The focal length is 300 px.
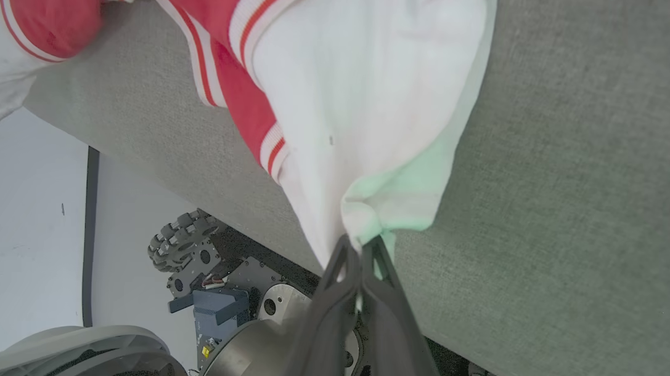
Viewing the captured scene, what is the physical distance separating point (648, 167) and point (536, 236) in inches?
1.75

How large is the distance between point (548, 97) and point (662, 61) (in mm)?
35

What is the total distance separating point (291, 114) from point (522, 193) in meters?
0.097

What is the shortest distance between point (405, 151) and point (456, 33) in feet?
0.153

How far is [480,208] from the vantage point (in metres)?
0.129

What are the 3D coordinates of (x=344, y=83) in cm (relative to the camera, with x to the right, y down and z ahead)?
(0.4, -3.9, 11.4)

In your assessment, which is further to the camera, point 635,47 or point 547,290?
point 547,290

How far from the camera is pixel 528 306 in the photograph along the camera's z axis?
12.9cm

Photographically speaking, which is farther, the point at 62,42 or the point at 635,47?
the point at 62,42

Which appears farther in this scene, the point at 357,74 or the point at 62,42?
the point at 62,42

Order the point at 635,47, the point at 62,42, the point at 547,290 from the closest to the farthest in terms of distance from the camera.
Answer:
1. the point at 635,47
2. the point at 547,290
3. the point at 62,42

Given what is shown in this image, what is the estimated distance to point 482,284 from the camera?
137 mm

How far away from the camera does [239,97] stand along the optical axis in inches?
6.15

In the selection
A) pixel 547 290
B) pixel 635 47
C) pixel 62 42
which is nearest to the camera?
pixel 635 47

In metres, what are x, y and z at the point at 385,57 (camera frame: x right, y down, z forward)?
(0.019, -0.049, 0.114)

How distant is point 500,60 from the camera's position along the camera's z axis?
0.374 ft

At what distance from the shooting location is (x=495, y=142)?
121 mm

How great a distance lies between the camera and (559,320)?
124 mm

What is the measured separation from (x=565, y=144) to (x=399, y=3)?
82 millimetres

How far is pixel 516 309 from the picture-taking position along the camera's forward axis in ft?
0.434

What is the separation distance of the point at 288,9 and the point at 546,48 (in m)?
0.096

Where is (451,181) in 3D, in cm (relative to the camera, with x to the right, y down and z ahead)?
(5.2, -0.3, 13.3)

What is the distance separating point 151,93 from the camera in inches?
9.11
